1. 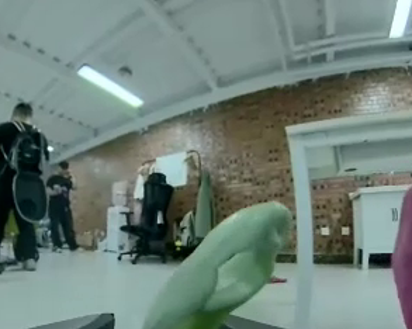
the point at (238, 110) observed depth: 3.32 m
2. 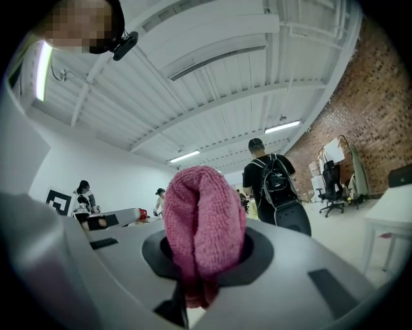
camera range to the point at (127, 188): 2.28 m
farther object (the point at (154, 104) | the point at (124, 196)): the point at (124, 196)
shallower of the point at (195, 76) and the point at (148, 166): the point at (195, 76)
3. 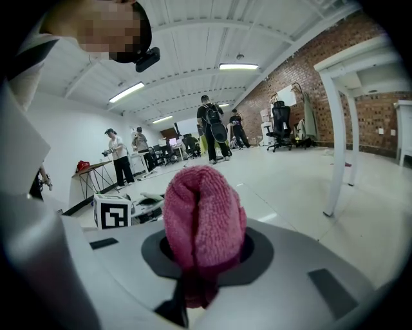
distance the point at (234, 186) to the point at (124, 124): 4.93 m
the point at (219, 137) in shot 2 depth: 3.22 m
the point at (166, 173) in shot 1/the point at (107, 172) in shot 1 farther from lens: the point at (107, 172) in shot 1
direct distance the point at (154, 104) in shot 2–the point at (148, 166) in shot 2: 2.34 m
